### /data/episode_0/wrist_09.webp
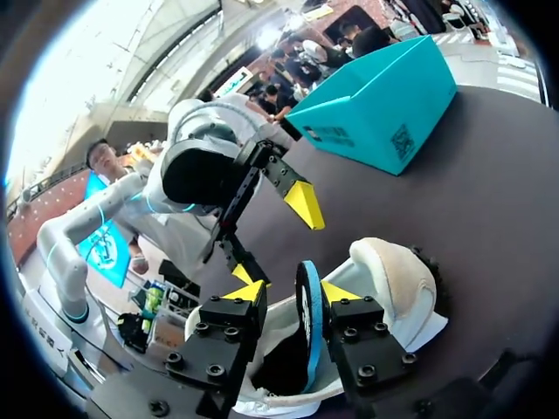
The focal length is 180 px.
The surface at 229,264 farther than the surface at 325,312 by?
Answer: Roughly 114 millimetres
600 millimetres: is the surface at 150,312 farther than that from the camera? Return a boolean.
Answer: True
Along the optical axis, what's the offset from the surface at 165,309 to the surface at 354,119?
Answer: Roughly -1166 millimetres
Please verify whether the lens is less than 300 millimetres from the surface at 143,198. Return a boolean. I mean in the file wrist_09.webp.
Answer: False
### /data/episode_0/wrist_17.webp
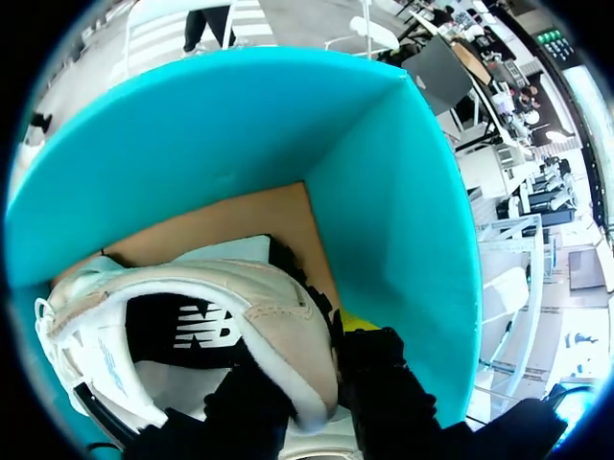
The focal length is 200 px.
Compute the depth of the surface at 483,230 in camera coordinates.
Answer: Roughly 1386 millimetres
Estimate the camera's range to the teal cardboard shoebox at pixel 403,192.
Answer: Roughly 82 millimetres
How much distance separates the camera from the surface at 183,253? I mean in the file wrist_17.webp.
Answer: Roughly 136 millimetres
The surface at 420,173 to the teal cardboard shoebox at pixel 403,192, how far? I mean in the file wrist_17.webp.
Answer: Roughly 13 millimetres
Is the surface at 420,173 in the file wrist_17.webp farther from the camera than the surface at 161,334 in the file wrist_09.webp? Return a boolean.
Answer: False
